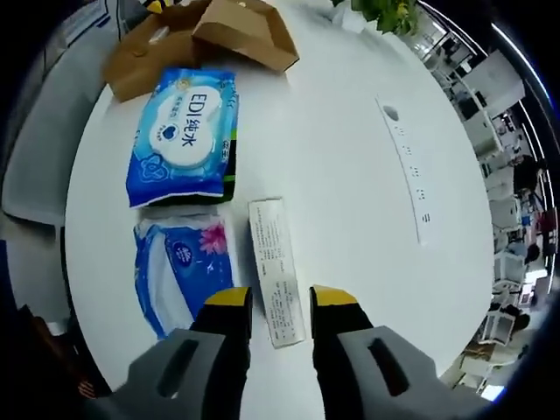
**Question:** Determine whether the box at [267, 214] is narrower than 0.01 m.
**Answer:** nope

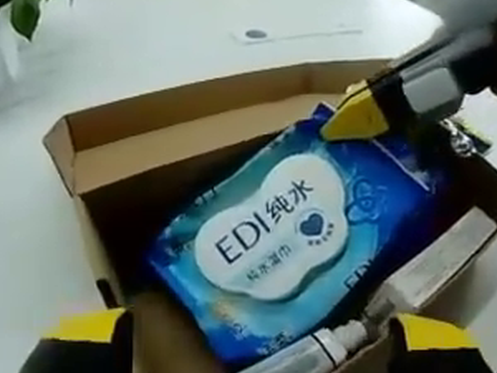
**Question:** Determine whether the blue soft pack at [275, 244] is narrower than 0.07 m.
**Answer:** nope

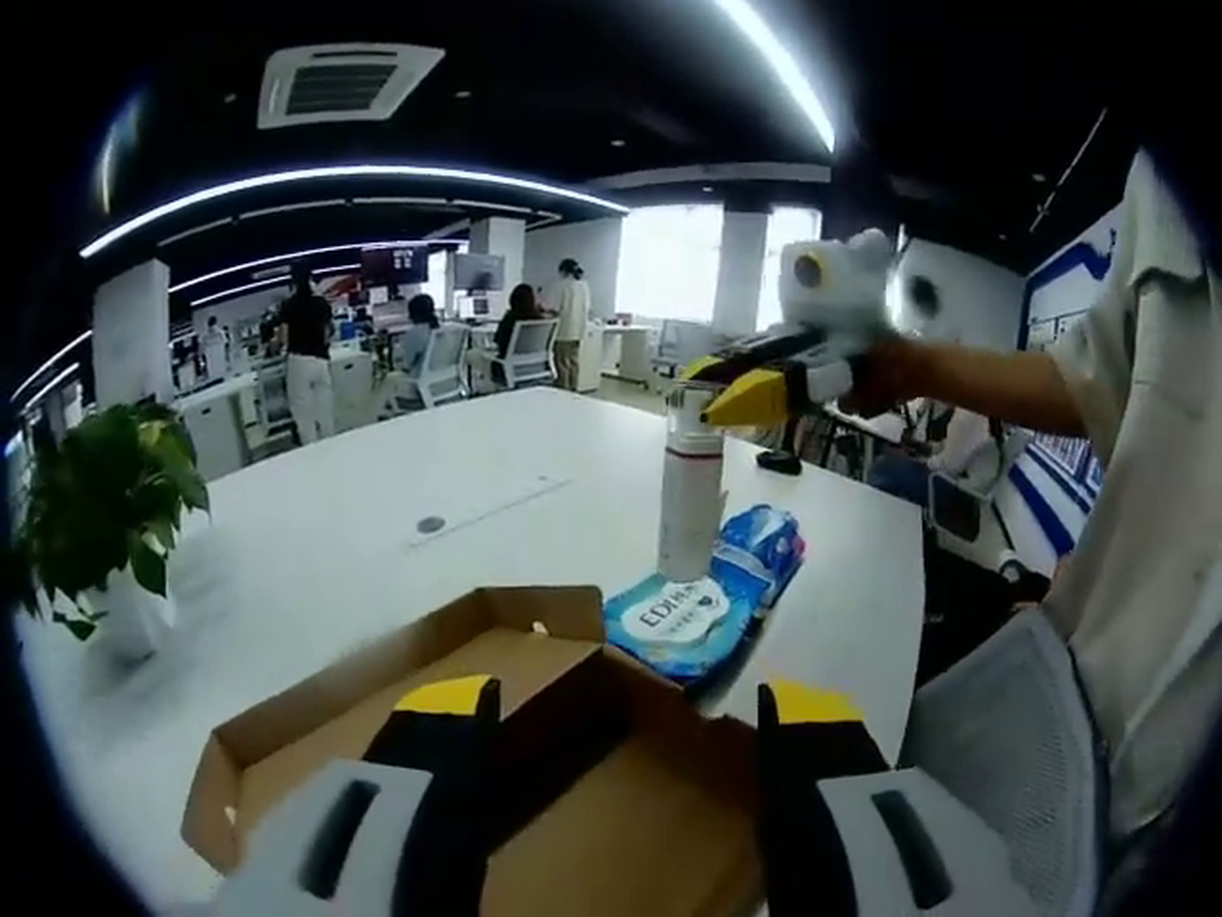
**Question:** Determine whether the bottle at [694, 497] is narrower than 0.05 m.
**Answer:** yep

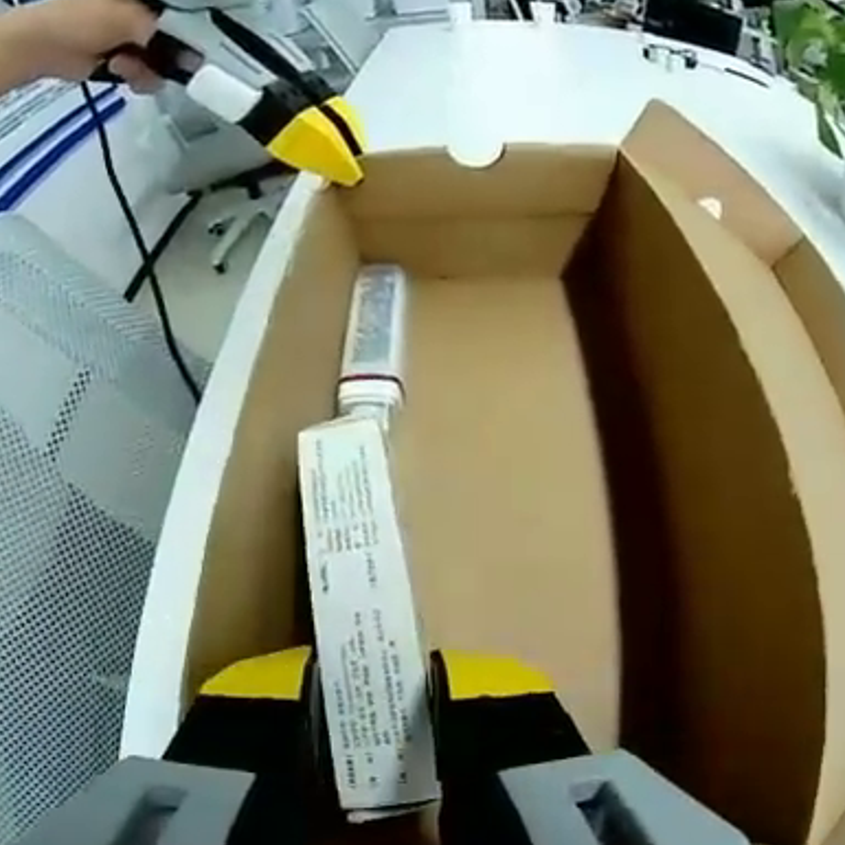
**Question:** Determine whether the long white printed pack at [369, 652] is narrower than 0.014 m.
**Answer:** nope

